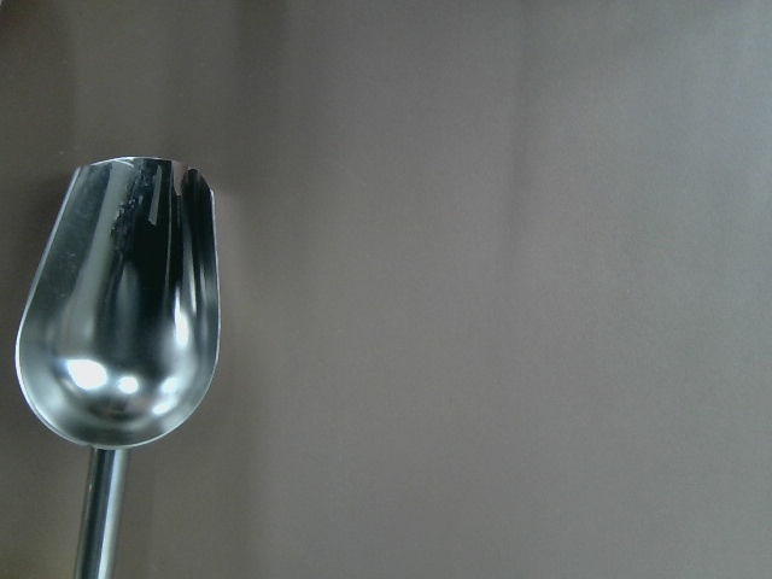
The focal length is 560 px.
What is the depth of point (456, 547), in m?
0.352
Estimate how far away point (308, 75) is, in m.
0.305
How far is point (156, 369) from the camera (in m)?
0.291
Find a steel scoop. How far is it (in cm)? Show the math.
Location: (118, 332)
Edges: (17, 338), (205, 392)
Apparent size = √((205 − 17)² + (392 − 338)²) = 196 px
Physical size ≈ 9.5 cm
Distance from the camera = focal length × physical size ÷ apparent size = 560 × 9.5 ÷ 196 = 27.1 cm
